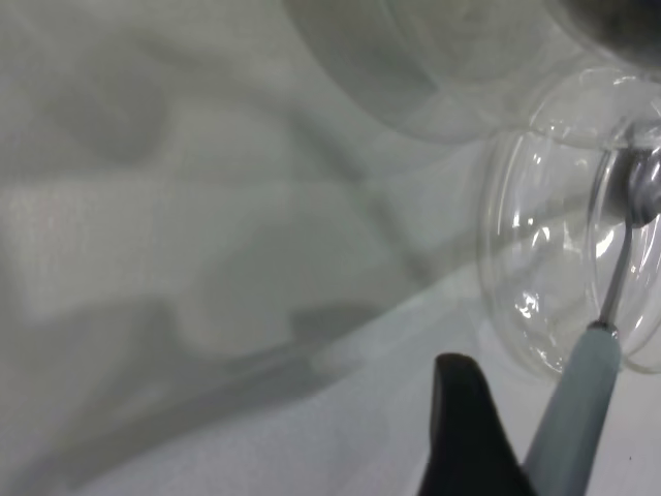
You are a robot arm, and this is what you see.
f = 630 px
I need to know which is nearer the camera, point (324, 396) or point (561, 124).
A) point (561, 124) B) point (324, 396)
B

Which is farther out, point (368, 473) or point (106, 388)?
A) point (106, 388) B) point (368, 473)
B

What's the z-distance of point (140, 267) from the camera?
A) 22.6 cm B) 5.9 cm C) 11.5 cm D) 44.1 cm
C

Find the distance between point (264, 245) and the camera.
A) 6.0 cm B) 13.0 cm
B

